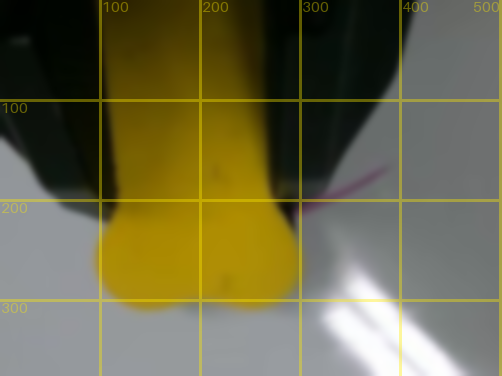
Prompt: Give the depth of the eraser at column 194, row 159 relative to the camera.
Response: ~91 mm

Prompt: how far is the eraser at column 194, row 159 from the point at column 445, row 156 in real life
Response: ~51 mm

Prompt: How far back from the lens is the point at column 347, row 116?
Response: ~74 mm

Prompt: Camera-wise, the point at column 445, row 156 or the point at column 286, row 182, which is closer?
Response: the point at column 286, row 182

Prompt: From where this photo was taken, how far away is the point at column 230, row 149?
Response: ~90 mm

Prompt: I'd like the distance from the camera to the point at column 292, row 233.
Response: ~94 mm

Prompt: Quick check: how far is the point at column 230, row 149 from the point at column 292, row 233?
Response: ~17 mm

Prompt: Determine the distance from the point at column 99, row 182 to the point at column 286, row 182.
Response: ~28 mm

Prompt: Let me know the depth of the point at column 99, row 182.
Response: ~86 mm

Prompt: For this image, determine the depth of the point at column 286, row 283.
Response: ~96 mm

